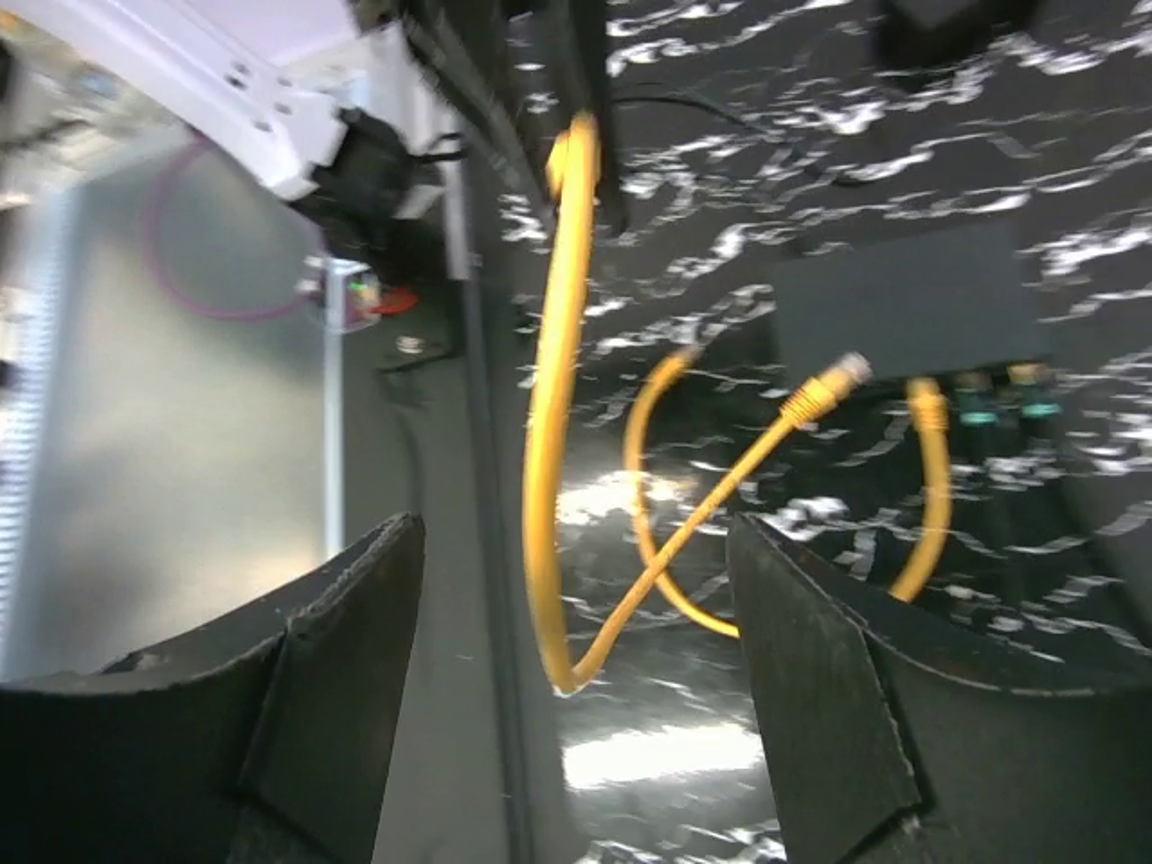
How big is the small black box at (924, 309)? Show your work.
Physical size ≈ 15.6 cm
Edge pixels: (778, 339), (1027, 289)
Apparent size = √((1027 − 778)² + (339 − 289)²) = 254 px
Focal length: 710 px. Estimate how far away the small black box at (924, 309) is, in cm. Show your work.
Depth = focal length × physical size ÷ apparent size = 710 × 15.6 ÷ 254 = 43.6 cm
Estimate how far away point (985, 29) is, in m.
0.530
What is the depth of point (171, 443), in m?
0.635
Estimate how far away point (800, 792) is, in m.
0.102
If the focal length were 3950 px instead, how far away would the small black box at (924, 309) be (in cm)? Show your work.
Depth = focal length × physical size ÷ apparent size = 3950 × 15.6 ÷ 254 = 242.6 cm
